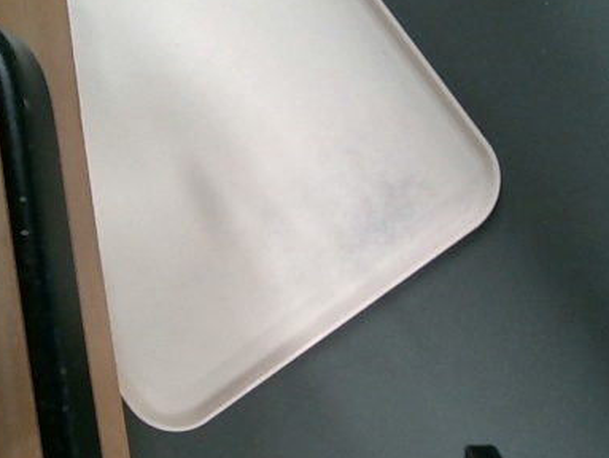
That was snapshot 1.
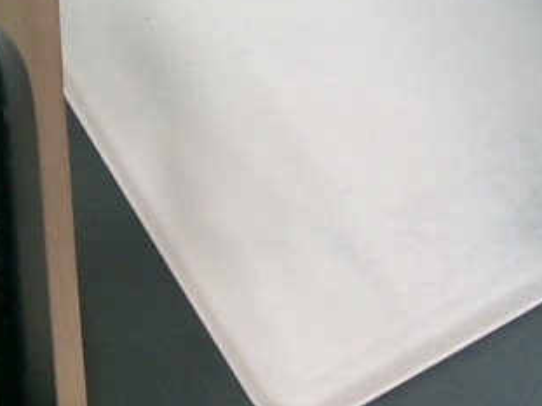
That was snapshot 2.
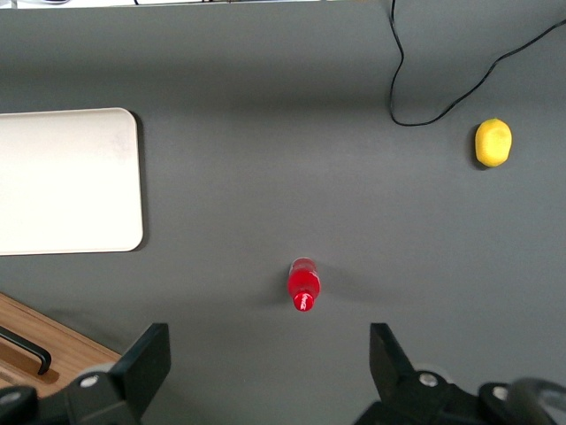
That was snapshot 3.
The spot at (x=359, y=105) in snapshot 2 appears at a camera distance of 0.366 meters.
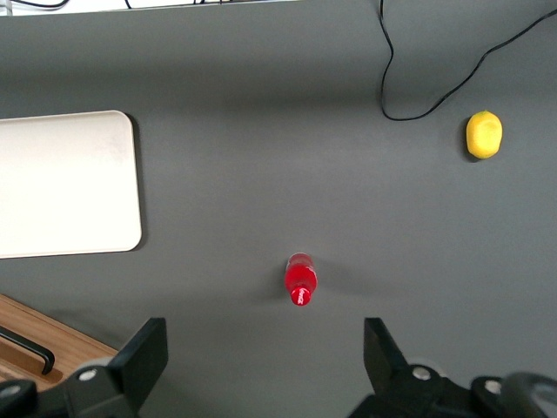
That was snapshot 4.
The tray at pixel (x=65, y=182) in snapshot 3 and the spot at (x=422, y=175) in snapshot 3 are 0.671 meters apart.
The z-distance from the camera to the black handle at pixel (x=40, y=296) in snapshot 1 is 0.114 meters.
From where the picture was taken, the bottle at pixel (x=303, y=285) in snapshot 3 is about 0.485 meters away.
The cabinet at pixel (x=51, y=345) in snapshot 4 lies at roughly 0.589 meters from the camera.
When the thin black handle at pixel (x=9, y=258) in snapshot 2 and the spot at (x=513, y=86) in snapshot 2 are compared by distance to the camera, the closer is the thin black handle at pixel (x=9, y=258) in snapshot 2.
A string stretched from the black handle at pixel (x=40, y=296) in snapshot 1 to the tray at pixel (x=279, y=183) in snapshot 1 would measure 0.264 meters.
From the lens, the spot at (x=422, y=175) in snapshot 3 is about 0.623 meters away.
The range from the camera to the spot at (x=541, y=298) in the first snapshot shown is 0.357 meters.
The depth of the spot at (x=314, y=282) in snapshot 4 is 0.504 meters.
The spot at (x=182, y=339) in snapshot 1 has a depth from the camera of 0.380 meters.
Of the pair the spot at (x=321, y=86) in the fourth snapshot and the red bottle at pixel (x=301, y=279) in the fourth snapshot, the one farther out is the spot at (x=321, y=86) in the fourth snapshot.
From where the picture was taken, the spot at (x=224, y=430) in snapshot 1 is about 0.380 meters away.
